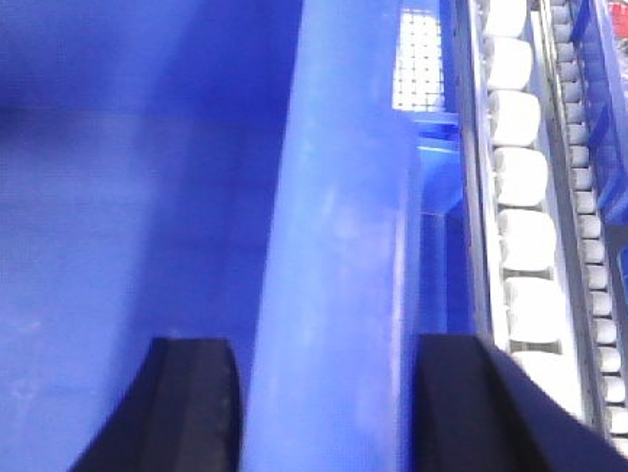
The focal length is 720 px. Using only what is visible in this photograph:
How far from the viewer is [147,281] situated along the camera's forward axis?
290 millimetres

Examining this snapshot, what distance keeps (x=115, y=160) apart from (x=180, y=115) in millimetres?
35

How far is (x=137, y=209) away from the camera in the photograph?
0.30 metres

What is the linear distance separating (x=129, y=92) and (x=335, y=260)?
21.4cm

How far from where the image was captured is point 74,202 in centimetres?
30.5

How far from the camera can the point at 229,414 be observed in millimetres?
97

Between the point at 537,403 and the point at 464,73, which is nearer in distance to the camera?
the point at 537,403

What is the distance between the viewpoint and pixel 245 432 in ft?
0.33

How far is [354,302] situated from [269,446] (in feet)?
0.08

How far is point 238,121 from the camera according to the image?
330 millimetres

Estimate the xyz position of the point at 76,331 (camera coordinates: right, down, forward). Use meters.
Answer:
(-0.092, 0.037, 0.280)

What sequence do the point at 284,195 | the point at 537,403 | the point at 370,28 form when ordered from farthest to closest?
1. the point at 370,28
2. the point at 284,195
3. the point at 537,403

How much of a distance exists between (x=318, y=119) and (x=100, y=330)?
0.18m

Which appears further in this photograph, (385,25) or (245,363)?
(245,363)

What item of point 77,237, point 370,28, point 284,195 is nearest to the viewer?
point 284,195

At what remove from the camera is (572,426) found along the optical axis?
88mm

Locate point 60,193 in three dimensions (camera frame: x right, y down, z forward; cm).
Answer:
(-10.8, -1.8, 30.6)

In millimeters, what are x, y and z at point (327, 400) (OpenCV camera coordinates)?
(2, 23, 101)

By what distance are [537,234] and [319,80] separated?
26.1 centimetres

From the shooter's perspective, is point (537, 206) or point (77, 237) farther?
point (537, 206)

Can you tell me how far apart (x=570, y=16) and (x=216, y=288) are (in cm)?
100.6

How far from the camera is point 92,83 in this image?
0.964 ft

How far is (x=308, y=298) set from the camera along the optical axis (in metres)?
0.11
